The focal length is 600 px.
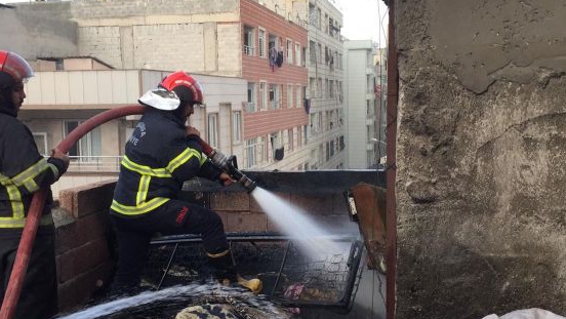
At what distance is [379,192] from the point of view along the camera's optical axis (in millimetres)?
3157

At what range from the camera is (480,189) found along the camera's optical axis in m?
2.36

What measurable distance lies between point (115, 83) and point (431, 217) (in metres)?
18.9

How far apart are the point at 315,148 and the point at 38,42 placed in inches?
896

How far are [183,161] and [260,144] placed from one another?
1111 inches

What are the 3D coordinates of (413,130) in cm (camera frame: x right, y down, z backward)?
(52, -11, -239)

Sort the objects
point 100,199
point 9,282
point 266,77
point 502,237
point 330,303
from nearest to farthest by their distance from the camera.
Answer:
point 502,237 < point 9,282 < point 330,303 < point 100,199 < point 266,77

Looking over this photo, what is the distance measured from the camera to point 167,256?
14.8 feet

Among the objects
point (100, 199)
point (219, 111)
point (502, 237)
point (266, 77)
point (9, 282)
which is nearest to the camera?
point (502, 237)

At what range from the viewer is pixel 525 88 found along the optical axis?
2.28 meters

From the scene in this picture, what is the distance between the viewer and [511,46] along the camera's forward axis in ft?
7.46

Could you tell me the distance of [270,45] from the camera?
3396 cm

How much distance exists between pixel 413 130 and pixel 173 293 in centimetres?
220

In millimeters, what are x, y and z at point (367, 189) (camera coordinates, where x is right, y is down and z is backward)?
(436, 154, -3086)

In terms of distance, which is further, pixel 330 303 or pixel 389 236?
pixel 330 303

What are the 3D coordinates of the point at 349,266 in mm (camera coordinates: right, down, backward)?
(437, 705, -3951)

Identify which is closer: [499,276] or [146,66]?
[499,276]

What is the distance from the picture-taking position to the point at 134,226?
3.99 metres

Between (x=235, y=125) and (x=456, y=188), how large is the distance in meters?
26.0

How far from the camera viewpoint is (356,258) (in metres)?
3.92

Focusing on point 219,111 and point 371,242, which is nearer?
point 371,242

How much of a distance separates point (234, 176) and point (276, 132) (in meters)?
30.7

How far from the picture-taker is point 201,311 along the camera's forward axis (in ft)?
8.54
